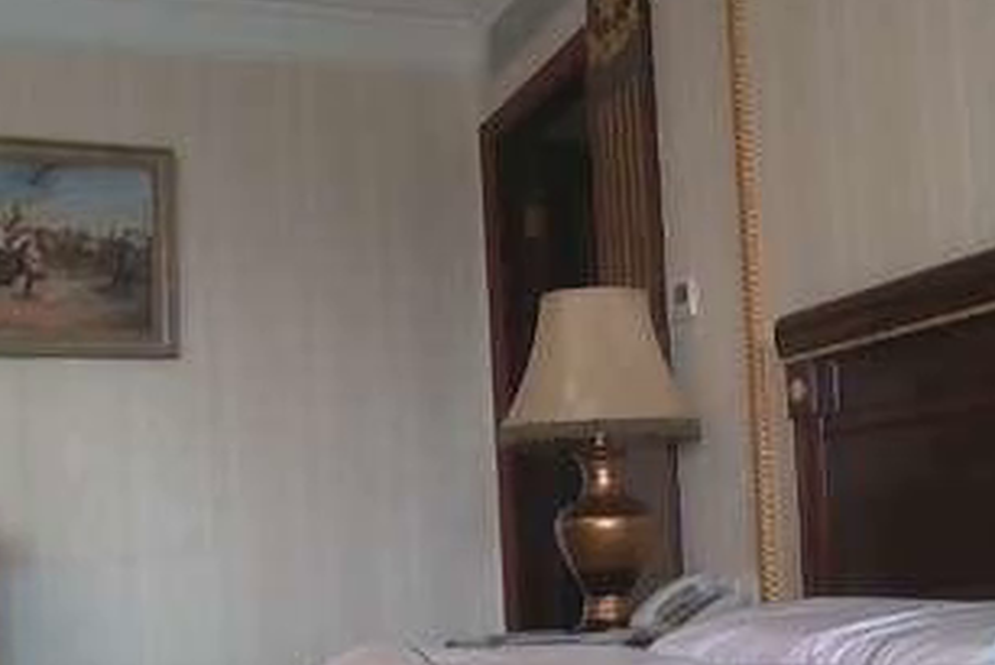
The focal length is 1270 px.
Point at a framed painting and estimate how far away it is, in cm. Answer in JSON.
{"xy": [11, 244], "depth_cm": 354.7}
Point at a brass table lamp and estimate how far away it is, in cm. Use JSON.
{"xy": [601, 390], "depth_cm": 263.1}
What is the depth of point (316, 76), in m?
3.899
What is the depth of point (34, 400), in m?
3.563
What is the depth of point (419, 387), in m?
3.979
